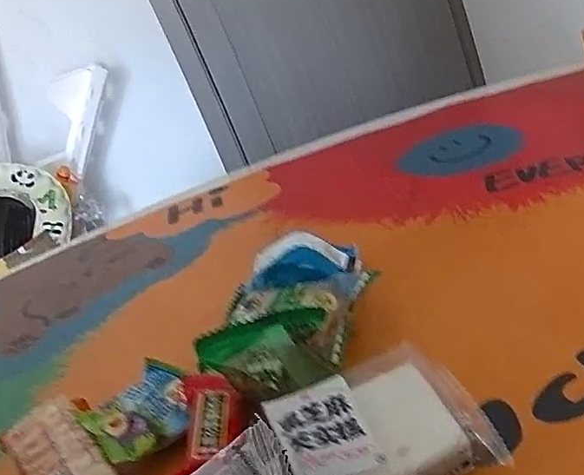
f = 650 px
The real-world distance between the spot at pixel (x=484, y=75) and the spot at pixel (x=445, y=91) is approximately 5.4 inches.
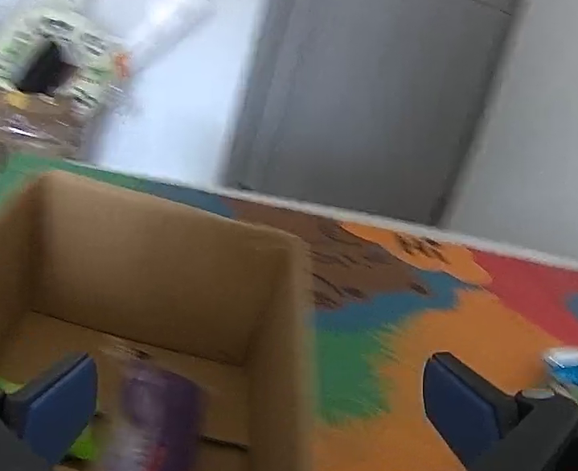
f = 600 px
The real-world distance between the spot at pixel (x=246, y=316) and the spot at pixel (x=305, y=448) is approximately 5.9 inches.
